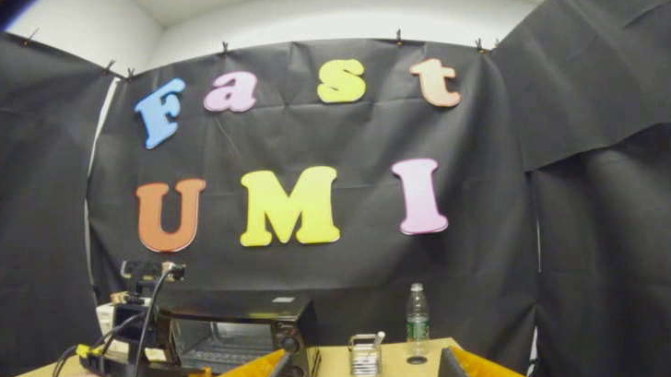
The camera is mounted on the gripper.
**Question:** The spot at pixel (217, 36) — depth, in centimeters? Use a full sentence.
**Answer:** The z-distance from the camera to the spot at pixel (217, 36) is 140.8 centimeters.

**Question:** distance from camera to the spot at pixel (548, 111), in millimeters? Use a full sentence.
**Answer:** Relative to the camera, the spot at pixel (548, 111) sits at a depth of 839 millimeters.

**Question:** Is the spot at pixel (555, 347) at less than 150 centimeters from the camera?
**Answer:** yes

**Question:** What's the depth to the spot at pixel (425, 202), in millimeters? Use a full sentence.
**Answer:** The spot at pixel (425, 202) sits 999 millimeters from the camera.

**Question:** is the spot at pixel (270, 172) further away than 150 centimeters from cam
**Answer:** no

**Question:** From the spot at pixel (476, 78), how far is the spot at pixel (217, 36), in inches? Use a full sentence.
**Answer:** Measured point to point, the spot at pixel (476, 78) and the spot at pixel (217, 36) are 55.0 inches apart.

